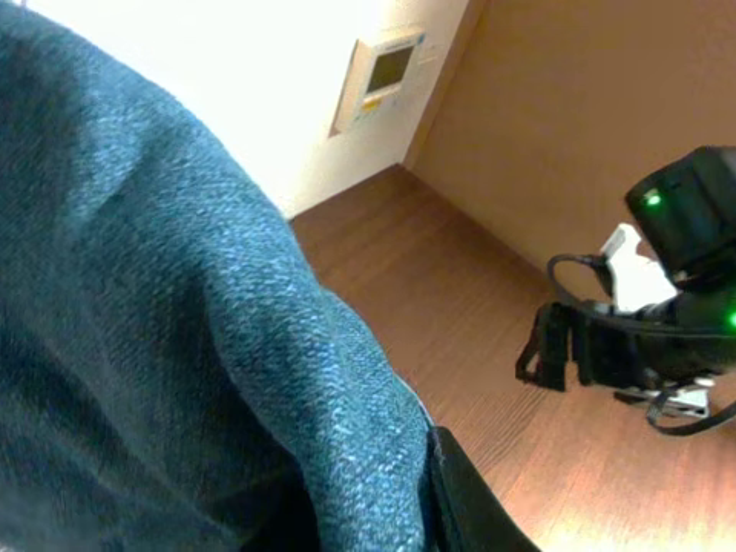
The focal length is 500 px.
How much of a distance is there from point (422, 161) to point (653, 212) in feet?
1.952

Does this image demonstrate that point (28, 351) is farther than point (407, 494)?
Yes

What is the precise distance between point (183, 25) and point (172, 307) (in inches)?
14.88

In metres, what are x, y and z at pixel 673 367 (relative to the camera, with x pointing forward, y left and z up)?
(0.304, -0.194, -0.058)

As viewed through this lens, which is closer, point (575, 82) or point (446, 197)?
point (575, 82)

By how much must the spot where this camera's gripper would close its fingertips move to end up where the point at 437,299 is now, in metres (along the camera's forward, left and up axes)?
(0.592, -0.093, 0.001)

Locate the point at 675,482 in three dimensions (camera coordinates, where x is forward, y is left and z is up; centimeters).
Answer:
(60.0, -38.7, -25.9)

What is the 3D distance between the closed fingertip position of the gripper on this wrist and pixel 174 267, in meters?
0.052

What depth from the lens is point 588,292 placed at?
774mm

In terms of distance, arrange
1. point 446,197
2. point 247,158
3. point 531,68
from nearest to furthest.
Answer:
point 247,158, point 531,68, point 446,197

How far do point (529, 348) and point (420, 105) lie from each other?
1.649 ft

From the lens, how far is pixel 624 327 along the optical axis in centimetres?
32.9

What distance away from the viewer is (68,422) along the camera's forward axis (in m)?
0.097

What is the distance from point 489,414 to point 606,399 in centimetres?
19.0

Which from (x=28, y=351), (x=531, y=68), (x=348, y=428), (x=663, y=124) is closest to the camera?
(x=348, y=428)

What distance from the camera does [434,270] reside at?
724 millimetres

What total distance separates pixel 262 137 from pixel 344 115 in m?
0.127

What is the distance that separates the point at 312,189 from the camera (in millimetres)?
701

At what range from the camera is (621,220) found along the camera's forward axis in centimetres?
69.5

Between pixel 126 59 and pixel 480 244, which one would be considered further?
pixel 480 244

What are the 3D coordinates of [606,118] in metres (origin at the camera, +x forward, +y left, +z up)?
(0.651, -0.321, 0.212)

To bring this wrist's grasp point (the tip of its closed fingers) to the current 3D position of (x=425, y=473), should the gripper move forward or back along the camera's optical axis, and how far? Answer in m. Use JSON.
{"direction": "back", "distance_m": 0.019}

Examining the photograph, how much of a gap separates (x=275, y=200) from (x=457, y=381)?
1.063ft

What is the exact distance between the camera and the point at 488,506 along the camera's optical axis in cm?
6.3

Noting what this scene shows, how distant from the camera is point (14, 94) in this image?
0.303 feet

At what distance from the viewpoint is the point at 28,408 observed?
0.097 meters

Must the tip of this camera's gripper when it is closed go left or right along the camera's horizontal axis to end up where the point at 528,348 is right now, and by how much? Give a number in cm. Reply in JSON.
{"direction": "right", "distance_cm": 13.1}
